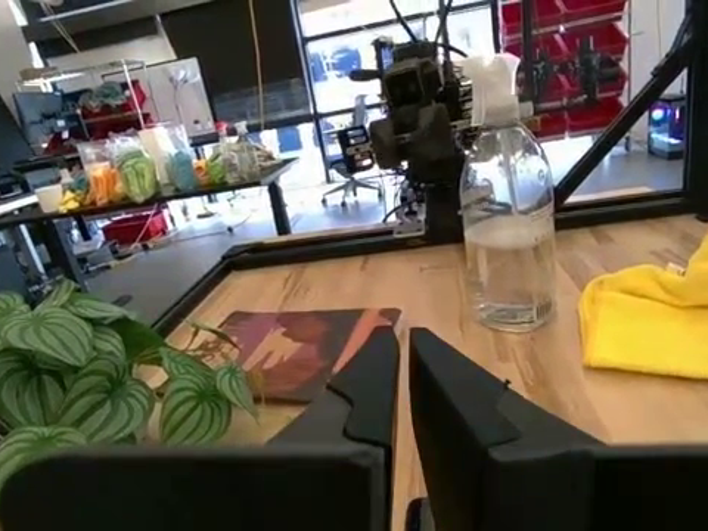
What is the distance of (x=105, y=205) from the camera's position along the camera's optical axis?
2808mm

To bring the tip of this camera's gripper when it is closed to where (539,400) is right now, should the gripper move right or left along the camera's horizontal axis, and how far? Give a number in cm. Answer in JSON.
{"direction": "right", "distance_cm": 13.5}

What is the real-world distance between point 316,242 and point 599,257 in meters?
0.442

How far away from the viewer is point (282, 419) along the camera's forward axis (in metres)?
0.413

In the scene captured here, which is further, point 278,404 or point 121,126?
point 121,126

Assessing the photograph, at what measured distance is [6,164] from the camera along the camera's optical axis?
389.6cm

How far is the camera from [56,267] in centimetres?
347.2

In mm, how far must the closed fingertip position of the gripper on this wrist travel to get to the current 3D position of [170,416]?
294

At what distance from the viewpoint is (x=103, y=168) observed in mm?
2874

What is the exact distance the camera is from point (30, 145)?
4114mm

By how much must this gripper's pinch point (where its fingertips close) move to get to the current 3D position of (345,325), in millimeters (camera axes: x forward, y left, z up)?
(418, 21, -46)

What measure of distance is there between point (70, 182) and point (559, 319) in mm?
3198

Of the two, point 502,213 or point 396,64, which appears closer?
point 502,213

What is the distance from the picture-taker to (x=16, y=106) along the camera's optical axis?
3965mm

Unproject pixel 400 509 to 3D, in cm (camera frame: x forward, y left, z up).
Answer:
(30.6, -3.0, -15.8)

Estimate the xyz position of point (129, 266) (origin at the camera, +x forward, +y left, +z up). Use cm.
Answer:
(382.6, 179.3, -0.7)

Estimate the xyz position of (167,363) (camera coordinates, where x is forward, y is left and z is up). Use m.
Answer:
(0.382, 0.149, -0.078)

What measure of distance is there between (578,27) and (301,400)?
3.587 m

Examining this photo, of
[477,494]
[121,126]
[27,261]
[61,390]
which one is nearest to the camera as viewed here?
[477,494]

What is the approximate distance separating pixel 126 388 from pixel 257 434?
0.111m

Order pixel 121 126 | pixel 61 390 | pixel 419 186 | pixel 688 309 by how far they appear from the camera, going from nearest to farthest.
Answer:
pixel 61 390 → pixel 688 309 → pixel 419 186 → pixel 121 126

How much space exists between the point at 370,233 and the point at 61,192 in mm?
2878

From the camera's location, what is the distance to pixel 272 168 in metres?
2.877

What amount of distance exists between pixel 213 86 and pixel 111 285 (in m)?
1.672

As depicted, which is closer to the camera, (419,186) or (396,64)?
(396,64)

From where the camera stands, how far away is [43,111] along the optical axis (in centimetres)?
396.9

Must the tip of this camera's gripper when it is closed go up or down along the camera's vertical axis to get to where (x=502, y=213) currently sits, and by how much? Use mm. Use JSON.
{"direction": "up", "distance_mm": 68}
